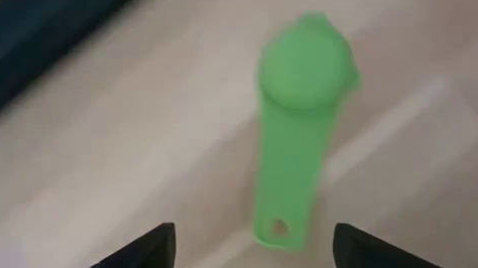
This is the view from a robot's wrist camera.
- If I'm looking through this camera, how far away is the green measuring cup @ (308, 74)? No need to be exact.
- roughly 185 millimetres
- How far must I translate sideways so my jaws align with the green measuring cup? No need to be exact.
- 38 millimetres to the right
- From what the wrist cam shows, up or down to be dead-on the green measuring cup?
- up
